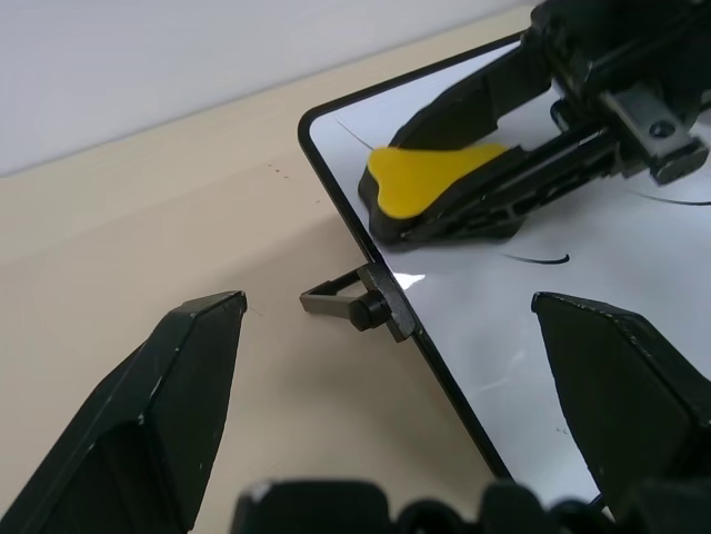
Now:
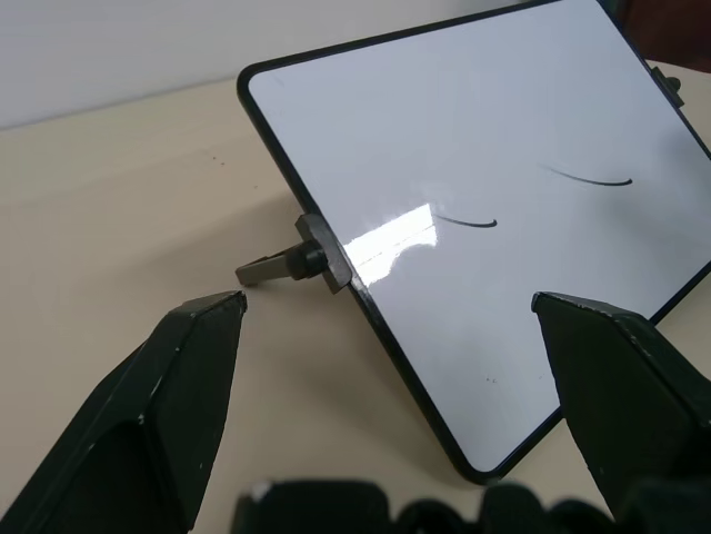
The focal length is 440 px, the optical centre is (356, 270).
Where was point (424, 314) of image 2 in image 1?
[489, 361]
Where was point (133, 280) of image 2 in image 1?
hidden
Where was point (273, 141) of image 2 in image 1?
[334, 187]
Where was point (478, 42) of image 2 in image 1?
hidden
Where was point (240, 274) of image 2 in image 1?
[305, 302]
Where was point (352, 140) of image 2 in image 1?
hidden
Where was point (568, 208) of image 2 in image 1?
[649, 236]
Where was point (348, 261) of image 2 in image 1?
[410, 308]
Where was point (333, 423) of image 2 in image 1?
[397, 459]
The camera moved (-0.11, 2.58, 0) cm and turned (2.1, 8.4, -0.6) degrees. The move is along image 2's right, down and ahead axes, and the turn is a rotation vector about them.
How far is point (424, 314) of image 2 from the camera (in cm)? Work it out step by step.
Match in image 1: (489, 361)
Lens distortion: small
Without the rotation = (489, 361) rotated by (-2.1, -8.4, 0.6) degrees = (421, 376)
Disparity in y = 376 - 314 = 62 px
Pixels from centre = 376 - 270 = 106 px
Depth = (focal length · move down - pixels from centre · move ahead) / disparity = (440 · 2.58 - 106 · 0) / 62 = (1135.2 - 0) / 62 = 1135.2 / 62 = 18.3 cm
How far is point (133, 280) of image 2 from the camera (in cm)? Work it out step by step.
Match in image 1: hidden, so can't triangulate
Depth by eye ≈ 28.6 cm
